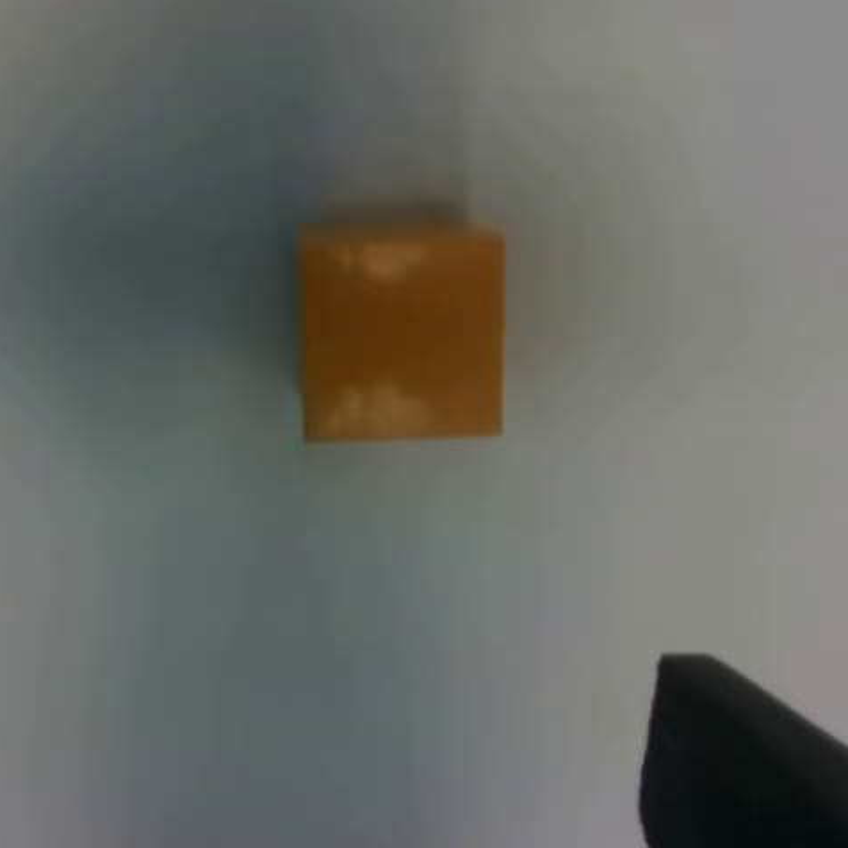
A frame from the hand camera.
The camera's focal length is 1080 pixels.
**Left or right: which way must the jaws travel to line up with the orange block near (x=403, y=301)?**
Right

**Estimate how much forward motion is left before the fingertips come level with the orange block near (x=403, y=301). Roughly is fine.**
10 cm

